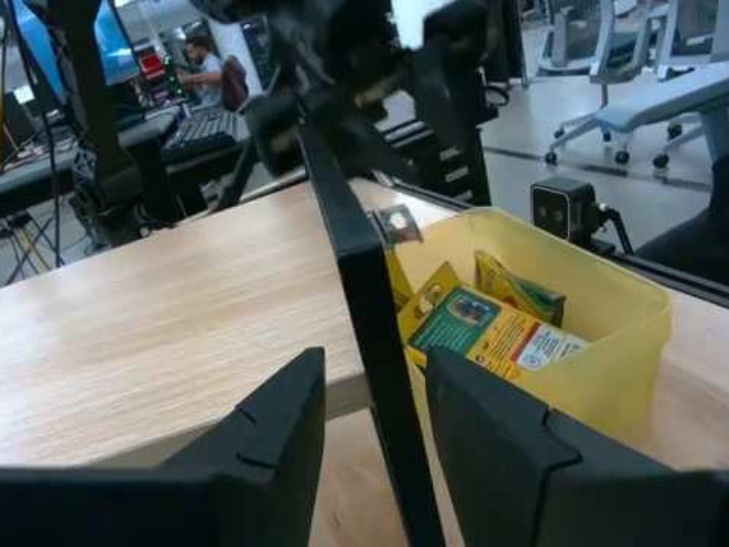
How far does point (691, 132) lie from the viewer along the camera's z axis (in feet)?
8.065

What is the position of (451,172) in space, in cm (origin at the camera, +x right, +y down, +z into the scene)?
(15.0, -17.5, 86.5)

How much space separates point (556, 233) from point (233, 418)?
15.43 inches

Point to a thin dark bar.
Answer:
[366,328]

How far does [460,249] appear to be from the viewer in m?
0.381

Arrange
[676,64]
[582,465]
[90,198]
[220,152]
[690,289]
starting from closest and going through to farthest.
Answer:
[582,465] < [690,289] < [90,198] < [220,152] < [676,64]

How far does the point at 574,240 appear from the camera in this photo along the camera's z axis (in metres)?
0.402

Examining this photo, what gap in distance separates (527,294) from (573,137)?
2737mm

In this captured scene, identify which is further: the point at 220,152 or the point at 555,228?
the point at 220,152

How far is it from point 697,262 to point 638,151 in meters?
2.265

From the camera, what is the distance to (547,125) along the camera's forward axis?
10.080 feet

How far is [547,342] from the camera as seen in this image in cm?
29.0

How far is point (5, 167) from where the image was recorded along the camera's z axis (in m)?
1.066

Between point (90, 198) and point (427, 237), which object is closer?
point (427, 237)

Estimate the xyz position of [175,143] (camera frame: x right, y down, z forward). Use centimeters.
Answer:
(-41.5, -28.4, 105.3)

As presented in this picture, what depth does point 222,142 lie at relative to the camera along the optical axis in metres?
1.034

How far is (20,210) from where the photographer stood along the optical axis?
3.269 ft

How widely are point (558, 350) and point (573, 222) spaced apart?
15.4cm
